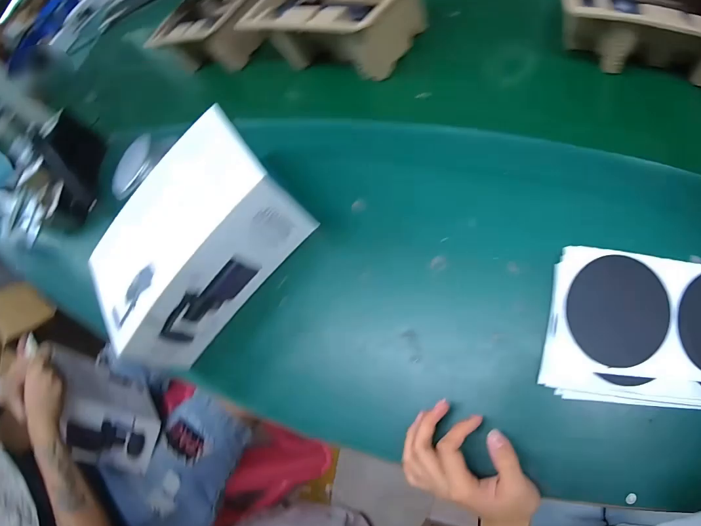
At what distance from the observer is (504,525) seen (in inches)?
10.72

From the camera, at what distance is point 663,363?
242 mm

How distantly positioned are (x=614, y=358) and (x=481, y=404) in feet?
0.410

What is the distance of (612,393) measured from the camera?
25.6 centimetres

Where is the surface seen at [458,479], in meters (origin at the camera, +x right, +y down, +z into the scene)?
(0.073, 0.165, 0.266)

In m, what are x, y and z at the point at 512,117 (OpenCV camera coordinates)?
(0.174, -0.169, 0.408)

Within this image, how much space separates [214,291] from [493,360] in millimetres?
278

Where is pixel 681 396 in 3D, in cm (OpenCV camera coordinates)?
(26.1, 11.0, 23.0)

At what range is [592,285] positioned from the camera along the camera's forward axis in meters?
0.282

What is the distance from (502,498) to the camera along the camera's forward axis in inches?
10.08

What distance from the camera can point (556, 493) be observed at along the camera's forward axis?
270mm

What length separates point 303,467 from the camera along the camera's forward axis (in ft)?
3.363

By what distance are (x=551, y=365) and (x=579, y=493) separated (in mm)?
123

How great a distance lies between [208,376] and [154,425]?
0.287 metres

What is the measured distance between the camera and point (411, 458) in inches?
11.80

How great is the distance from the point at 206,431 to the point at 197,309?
0.357 meters

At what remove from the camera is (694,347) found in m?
0.232
